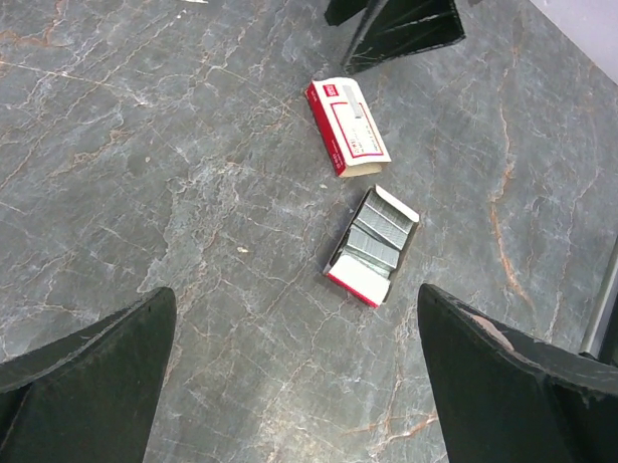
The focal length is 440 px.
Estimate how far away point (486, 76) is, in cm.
39.8
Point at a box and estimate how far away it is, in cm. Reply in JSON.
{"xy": [354, 143], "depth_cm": 28.3}
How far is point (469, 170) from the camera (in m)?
0.342
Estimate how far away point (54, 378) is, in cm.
7.6
